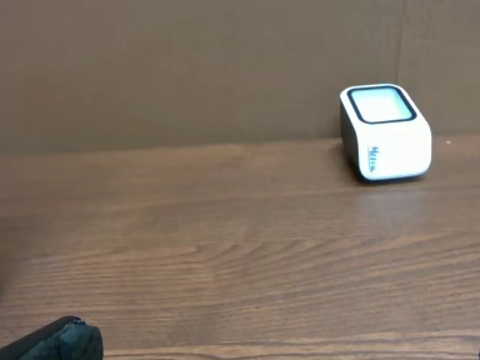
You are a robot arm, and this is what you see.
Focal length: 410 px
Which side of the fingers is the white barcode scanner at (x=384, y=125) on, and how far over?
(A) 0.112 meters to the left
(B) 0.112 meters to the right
B
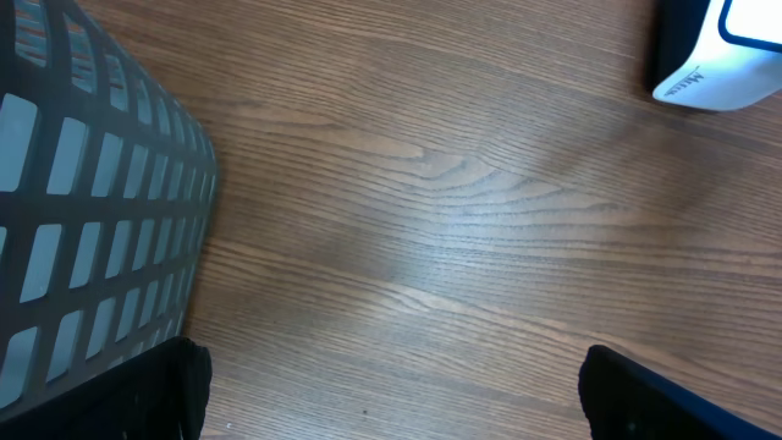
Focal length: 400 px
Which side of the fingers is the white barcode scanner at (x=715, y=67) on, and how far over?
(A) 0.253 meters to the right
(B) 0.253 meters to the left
A
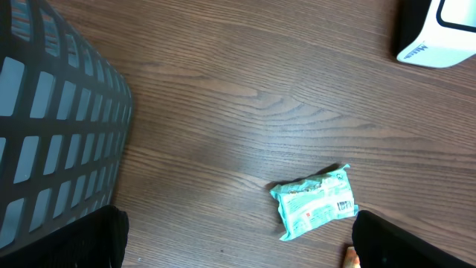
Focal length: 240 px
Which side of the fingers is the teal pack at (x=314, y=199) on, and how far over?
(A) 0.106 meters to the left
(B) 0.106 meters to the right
B
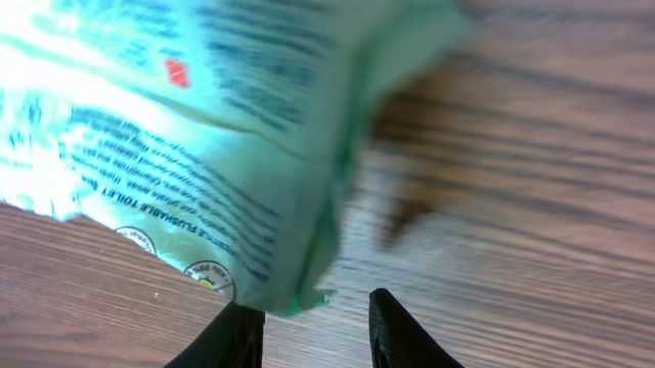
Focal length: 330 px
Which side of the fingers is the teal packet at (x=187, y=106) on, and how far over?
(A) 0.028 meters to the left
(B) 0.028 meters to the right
A
